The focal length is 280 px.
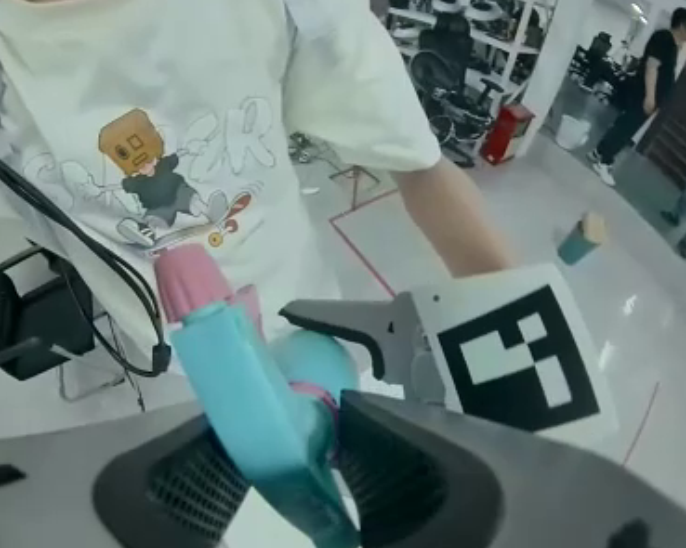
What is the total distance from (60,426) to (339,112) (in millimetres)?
1978

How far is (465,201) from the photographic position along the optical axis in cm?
26.5

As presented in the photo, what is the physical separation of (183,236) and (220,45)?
16.7 cm

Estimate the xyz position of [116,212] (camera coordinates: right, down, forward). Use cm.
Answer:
(-18.0, -4.8, 17.7)

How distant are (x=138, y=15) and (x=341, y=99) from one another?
19.3 cm

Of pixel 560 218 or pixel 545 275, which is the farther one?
pixel 560 218

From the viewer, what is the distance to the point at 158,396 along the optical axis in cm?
117.3

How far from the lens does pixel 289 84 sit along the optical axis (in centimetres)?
24.7

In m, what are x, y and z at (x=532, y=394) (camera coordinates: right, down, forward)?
(0.069, 0.043, 0.090)

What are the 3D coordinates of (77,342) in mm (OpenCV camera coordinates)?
(-1102, 313, 860)

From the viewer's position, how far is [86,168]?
13.9cm

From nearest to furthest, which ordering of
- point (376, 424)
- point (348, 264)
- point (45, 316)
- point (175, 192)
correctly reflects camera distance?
point (376, 424)
point (175, 192)
point (45, 316)
point (348, 264)

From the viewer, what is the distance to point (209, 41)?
14.7cm

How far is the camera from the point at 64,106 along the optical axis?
0.111m

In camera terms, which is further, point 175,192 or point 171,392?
point 171,392

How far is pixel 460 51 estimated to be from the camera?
1839 mm

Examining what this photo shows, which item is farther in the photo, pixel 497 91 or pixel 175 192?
pixel 497 91

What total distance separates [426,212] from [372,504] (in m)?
0.260

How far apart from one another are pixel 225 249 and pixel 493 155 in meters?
2.695

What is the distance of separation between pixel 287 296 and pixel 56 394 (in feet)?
6.016

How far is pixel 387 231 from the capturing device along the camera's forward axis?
181.3 cm

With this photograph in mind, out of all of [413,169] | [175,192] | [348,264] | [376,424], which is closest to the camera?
[376,424]

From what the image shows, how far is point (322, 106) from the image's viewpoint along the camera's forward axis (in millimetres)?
263
